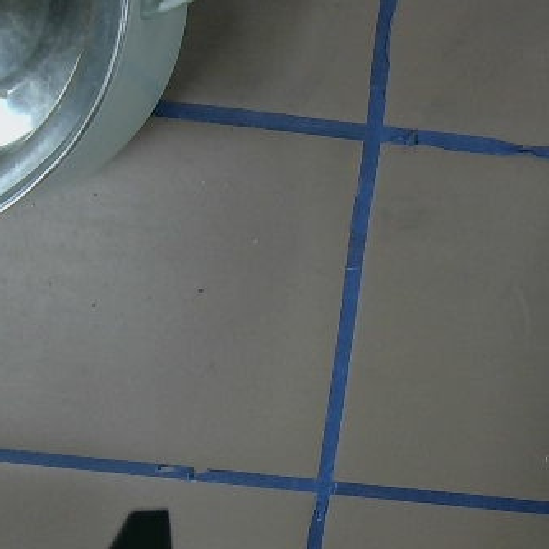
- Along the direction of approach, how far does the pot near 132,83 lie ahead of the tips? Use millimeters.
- ~202 millimeters.
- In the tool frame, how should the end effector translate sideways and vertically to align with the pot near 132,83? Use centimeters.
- 10.8 centimeters left and 11.1 centimeters up.
